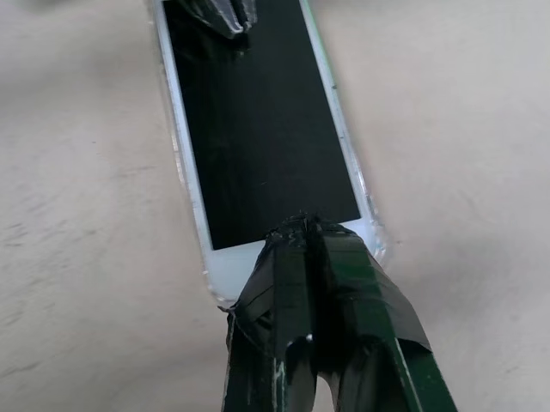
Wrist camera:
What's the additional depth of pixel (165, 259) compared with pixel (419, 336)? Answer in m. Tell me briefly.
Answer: From the camera, pixel (165, 259) is more distant than pixel (419, 336) by 0.040 m.
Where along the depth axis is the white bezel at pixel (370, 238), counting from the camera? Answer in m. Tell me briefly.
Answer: The camera is separated from the white bezel at pixel (370, 238) by 0.104 m.
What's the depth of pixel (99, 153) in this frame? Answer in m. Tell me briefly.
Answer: The depth of pixel (99, 153) is 0.104 m.
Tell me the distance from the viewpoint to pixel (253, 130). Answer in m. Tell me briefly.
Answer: From the lens, pixel (253, 130) is about 0.105 m away.
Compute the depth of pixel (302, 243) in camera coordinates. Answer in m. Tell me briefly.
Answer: The depth of pixel (302, 243) is 0.080 m.
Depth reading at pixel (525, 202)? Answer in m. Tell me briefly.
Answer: Relative to the camera, pixel (525, 202) sits at a depth of 0.108 m.
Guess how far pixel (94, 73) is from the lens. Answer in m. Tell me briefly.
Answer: The distance between the lens and pixel (94, 73) is 0.108 m.
